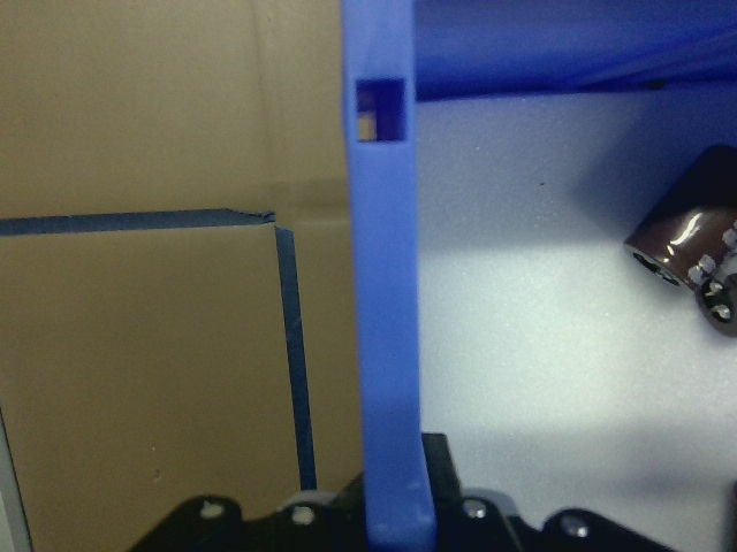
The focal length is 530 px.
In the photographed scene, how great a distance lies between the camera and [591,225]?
0.230 meters

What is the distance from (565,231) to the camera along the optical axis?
0.231m

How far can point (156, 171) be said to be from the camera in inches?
11.60

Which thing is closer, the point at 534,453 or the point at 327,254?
the point at 534,453

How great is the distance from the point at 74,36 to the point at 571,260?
10.92 inches

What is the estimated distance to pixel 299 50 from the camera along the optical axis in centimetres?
27.9

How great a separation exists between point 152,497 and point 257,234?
0.607 ft

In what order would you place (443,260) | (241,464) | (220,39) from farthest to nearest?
(241,464) → (220,39) → (443,260)

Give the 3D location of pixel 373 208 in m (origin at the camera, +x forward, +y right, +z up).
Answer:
(0.086, 0.000, 0.011)

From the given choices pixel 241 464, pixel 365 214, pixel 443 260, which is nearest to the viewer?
pixel 365 214

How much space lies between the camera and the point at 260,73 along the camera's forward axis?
11.11 inches

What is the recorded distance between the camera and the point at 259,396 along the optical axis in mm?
321

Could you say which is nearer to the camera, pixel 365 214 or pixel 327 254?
pixel 365 214

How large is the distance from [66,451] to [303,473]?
0.150 m

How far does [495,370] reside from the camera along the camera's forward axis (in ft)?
0.801

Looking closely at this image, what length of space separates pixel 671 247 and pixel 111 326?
296mm

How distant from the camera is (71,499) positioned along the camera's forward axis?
0.340 meters

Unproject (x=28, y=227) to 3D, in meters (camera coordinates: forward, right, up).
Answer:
(0.303, -0.197, 0.027)

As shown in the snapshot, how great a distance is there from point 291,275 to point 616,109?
0.184m

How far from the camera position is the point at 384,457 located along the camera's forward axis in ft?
0.331

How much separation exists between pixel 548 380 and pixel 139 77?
0.260 metres

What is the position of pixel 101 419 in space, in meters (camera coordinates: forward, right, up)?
(0.328, -0.167, -0.089)
